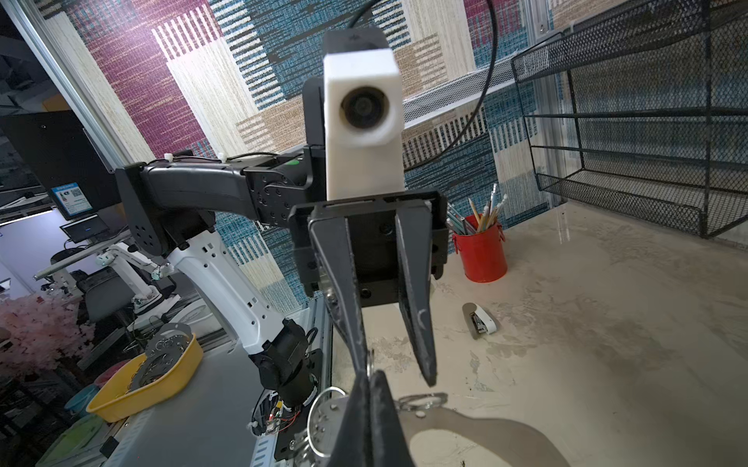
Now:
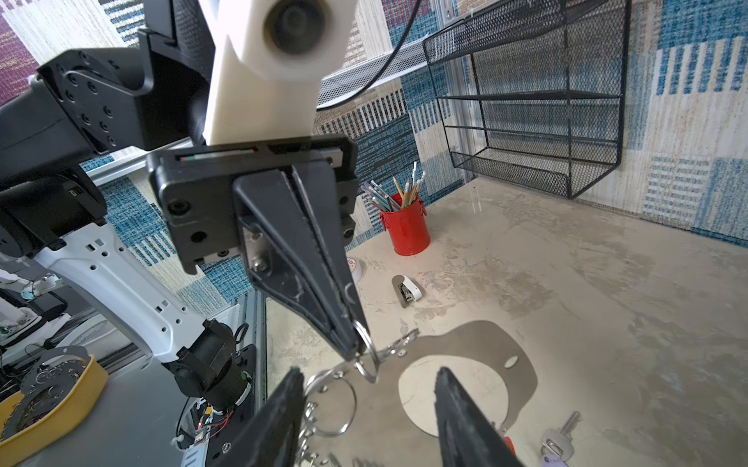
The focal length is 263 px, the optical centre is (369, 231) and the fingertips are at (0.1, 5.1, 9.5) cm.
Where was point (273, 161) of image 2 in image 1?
[374, 207]
